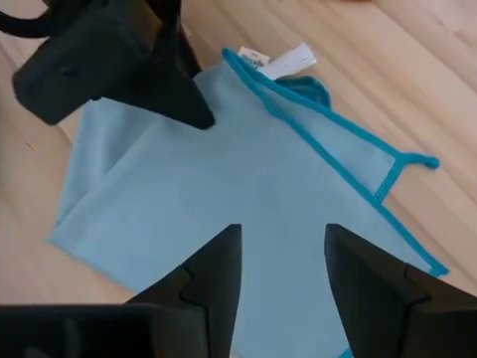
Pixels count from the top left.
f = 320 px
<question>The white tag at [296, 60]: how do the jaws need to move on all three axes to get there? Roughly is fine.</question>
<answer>Go 20 mm to the right, 56 mm up and 173 mm forward.</answer>
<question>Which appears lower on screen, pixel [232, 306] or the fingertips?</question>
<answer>Pixel [232, 306] is lower in the picture.</answer>
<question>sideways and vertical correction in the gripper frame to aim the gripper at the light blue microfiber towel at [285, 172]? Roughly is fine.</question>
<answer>Aligning the claw with the light blue microfiber towel at [285, 172] in gripper coordinates takes 10 mm to the right and 22 mm down.</answer>
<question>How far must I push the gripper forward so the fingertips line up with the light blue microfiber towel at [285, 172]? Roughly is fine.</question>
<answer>Approximately 130 mm.</answer>
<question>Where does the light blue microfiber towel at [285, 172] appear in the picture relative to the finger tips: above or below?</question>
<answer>The light blue microfiber towel at [285, 172] appears above the finger tips in the picture.</answer>
